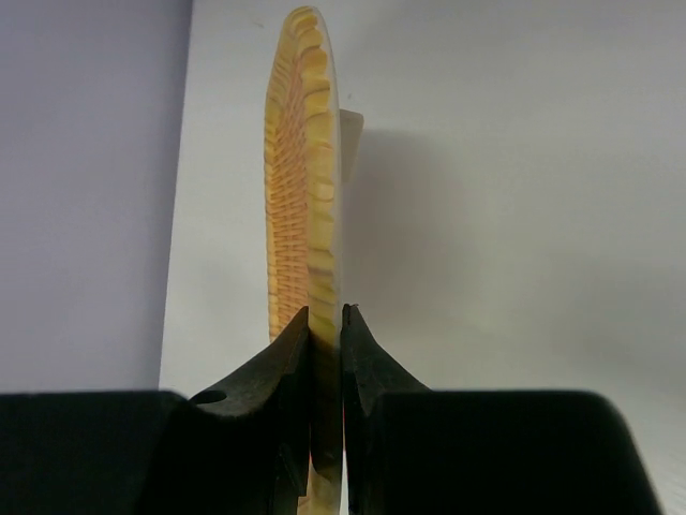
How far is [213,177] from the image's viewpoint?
0.420 metres

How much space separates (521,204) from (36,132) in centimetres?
42.7

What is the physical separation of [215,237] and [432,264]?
0.792 feet

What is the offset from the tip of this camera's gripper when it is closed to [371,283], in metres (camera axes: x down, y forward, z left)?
(-0.004, 0.135, -0.023)

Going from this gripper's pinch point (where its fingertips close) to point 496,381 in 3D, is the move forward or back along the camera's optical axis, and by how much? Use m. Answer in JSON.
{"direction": "forward", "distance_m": 0.076}

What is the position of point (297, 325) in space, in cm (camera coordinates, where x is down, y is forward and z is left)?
(1.9, 12.1, 1.4)

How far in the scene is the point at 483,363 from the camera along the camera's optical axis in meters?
0.231

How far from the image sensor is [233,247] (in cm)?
39.3

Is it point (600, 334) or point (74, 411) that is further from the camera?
point (600, 334)

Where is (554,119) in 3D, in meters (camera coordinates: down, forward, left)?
(-0.070, 0.208, -0.104)

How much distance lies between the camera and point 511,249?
22.1 cm

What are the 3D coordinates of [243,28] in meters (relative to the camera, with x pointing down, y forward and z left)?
(-0.218, 0.394, 0.095)

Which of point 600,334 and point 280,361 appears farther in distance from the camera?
point 600,334

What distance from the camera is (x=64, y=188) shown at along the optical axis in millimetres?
420

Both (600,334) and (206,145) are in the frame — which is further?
(206,145)

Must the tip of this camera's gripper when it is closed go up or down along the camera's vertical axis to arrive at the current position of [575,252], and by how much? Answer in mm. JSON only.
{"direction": "up", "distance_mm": 23}

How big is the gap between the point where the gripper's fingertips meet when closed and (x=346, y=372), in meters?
0.060

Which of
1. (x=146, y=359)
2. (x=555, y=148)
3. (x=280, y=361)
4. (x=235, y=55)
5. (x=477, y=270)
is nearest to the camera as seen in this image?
(x=280, y=361)

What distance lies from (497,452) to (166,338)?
0.509m

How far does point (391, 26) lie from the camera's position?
0.277m

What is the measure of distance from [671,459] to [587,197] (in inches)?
4.60

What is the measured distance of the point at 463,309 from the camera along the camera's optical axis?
24.0cm

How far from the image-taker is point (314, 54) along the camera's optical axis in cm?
12.4

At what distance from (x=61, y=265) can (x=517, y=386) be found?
447 millimetres

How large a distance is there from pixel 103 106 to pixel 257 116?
6.93 inches

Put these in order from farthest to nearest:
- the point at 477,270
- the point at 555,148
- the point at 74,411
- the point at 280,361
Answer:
1. the point at 477,270
2. the point at 555,148
3. the point at 280,361
4. the point at 74,411

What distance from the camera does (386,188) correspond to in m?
0.277
